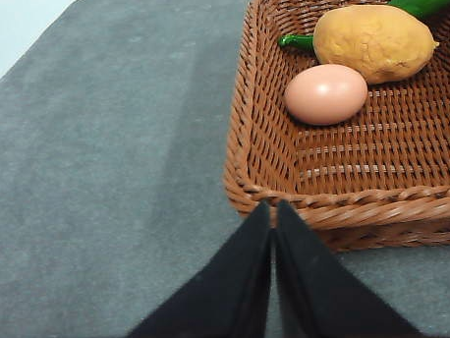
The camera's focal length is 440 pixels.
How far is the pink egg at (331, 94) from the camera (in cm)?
31.7
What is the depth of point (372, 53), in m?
0.33
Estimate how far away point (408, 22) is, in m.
0.34
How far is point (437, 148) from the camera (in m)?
0.30
